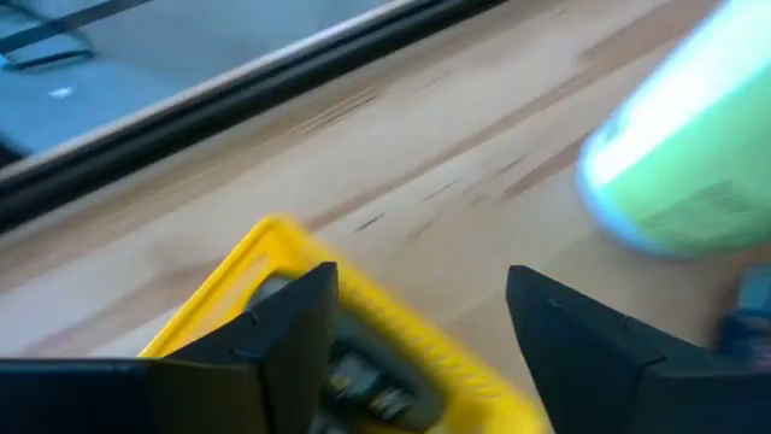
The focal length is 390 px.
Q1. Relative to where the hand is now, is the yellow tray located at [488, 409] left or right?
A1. right

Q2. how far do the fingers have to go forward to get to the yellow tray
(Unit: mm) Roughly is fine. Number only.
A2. 42

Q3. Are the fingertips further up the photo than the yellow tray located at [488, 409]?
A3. yes

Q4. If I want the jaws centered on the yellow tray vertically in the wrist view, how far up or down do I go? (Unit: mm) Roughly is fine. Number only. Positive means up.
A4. -87

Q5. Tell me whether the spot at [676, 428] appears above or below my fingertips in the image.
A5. below

